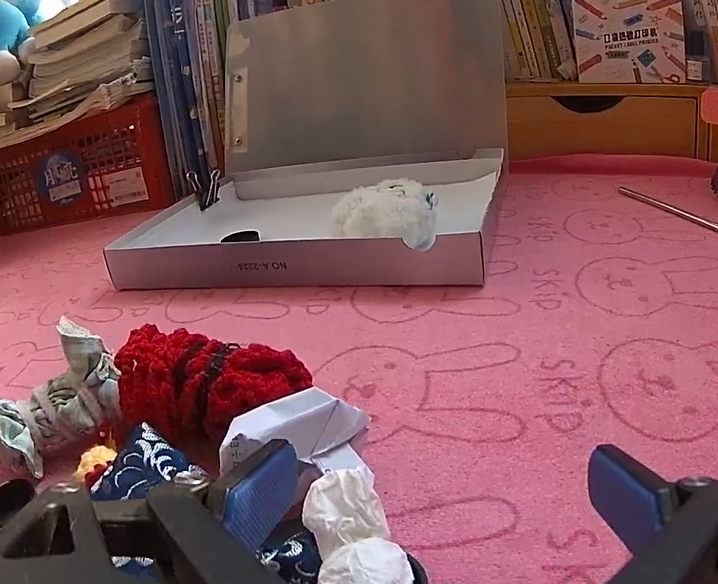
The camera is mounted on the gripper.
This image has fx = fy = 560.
Prompt: Which is the far one, the point at (593, 224) or the point at (332, 43)?
Response: the point at (332, 43)

Prompt: Which is the far one, the point at (156, 307) or the point at (537, 566)?
Response: the point at (156, 307)

Prompt: Which is the far one, the point at (155, 137) or the point at (32, 440)?
Response: the point at (155, 137)

Prompt: Estimate the real-world distance between the point at (155, 137) and the point at (332, 43).
Response: about 9.6in

Prompt: What's the straight distance from the point at (156, 307) over to the point at (412, 312)?
Response: about 7.5in

Prompt: Tell me the distance from the viewpoint to the point at (412, 312).
Response: about 12.8in

Prompt: Compute the norm of the vector from the point at (537, 566) to the point at (32, 440).
Response: about 8.7in

